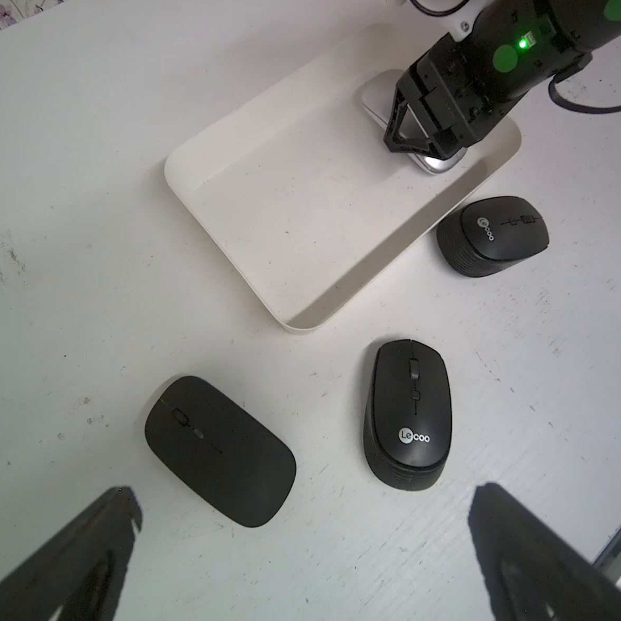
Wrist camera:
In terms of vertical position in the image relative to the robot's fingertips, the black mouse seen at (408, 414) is further up.
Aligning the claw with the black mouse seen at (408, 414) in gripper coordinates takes 69 mm to the right and 86 mm down.
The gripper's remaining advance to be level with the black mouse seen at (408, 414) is 121 mm.
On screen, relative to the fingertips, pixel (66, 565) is lower.
